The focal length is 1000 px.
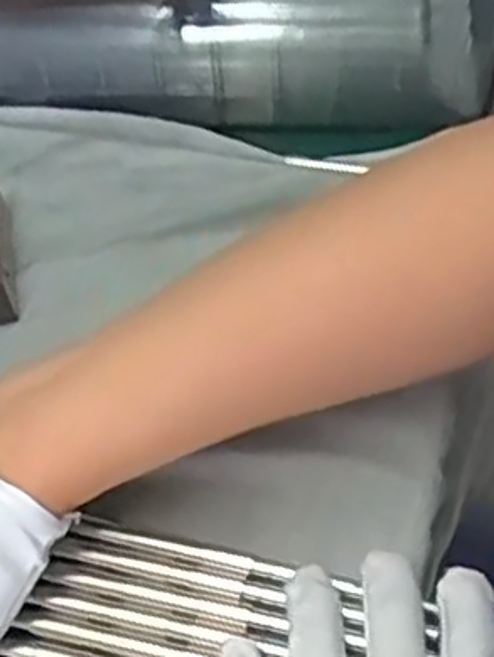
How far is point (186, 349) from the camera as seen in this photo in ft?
1.084

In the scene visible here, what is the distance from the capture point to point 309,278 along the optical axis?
32.6 centimetres

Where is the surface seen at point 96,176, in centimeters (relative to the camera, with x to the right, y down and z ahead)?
(-7.0, -6.9, 48.2)

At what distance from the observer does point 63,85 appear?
50.5cm

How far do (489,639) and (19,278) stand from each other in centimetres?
26.1

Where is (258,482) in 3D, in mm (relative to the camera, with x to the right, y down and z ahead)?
(4, 59, 375)

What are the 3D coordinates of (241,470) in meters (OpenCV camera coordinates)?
(-0.002, 0.055, 0.377)

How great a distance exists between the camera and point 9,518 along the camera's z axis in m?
0.316

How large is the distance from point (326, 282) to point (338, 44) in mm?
183

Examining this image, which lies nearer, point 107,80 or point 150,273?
point 150,273

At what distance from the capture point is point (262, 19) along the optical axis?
1.628 feet

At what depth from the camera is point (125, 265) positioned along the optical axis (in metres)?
0.449

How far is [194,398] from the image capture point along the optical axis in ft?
1.095

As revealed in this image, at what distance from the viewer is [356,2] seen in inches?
19.30

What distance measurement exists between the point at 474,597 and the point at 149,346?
0.137 m

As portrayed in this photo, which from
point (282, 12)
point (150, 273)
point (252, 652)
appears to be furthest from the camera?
point (282, 12)

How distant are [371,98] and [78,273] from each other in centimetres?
16.1

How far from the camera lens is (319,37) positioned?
472 millimetres

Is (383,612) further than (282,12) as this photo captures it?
No

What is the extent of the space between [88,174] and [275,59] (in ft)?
0.331

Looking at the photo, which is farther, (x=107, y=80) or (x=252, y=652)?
(x=107, y=80)

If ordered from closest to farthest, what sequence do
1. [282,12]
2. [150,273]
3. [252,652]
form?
[252,652], [150,273], [282,12]

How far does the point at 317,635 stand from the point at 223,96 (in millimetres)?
273
